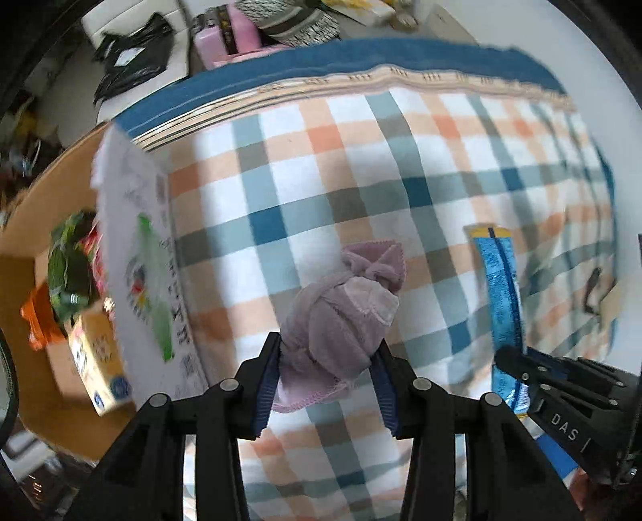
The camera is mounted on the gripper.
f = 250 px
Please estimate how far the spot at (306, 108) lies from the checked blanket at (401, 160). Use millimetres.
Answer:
110 millimetres
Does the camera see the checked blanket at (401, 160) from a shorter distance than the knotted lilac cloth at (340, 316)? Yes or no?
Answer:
No
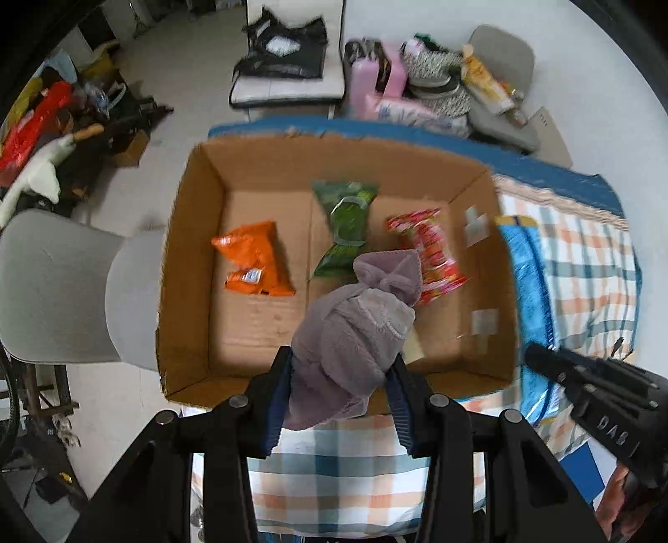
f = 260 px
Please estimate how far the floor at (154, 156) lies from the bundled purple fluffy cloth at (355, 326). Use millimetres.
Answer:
1597 millimetres
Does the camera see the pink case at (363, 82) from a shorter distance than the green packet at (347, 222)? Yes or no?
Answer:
No
